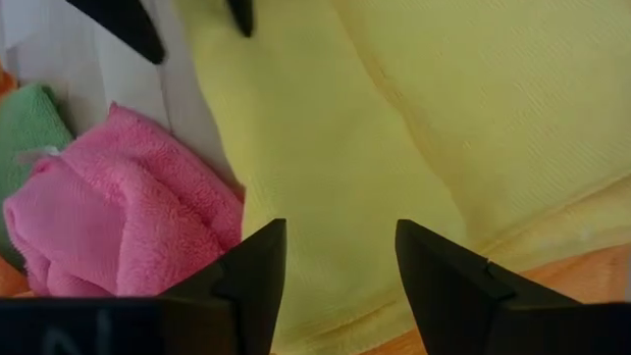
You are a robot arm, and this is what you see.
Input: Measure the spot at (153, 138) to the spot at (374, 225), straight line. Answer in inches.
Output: Close to 6in.
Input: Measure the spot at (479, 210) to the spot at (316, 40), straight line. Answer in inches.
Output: Close to 5in.
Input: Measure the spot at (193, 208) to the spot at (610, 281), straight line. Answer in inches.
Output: Close to 7in.
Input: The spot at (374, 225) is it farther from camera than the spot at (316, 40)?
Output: No.
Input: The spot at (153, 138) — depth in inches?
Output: The depth is 8in.
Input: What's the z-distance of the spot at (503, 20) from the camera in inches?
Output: 6in, roughly.
